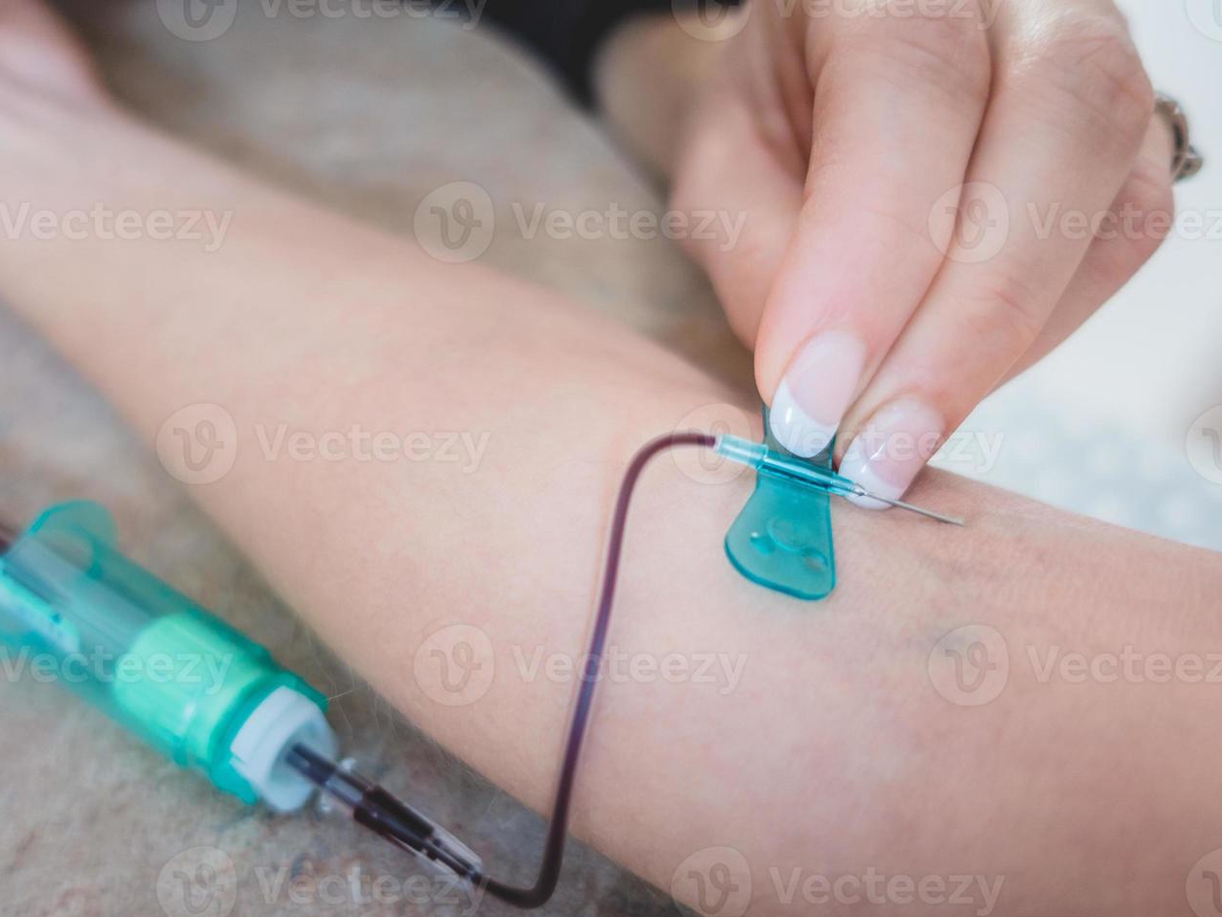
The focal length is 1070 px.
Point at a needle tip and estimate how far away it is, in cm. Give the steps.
Position in the image: (918, 509)
Endpoints: (863, 493), (963, 524)
Size in pixels = √((963 − 863)² + (524 − 493)²) = 105 px
Actual size ≈ 1.6 cm
Distance = focal length × actual size ÷ size in pixels = 1070 × 1.6 ÷ 105 = 16.3 cm
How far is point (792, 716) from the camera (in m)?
0.146
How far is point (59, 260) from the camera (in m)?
0.231
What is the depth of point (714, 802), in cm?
14.6
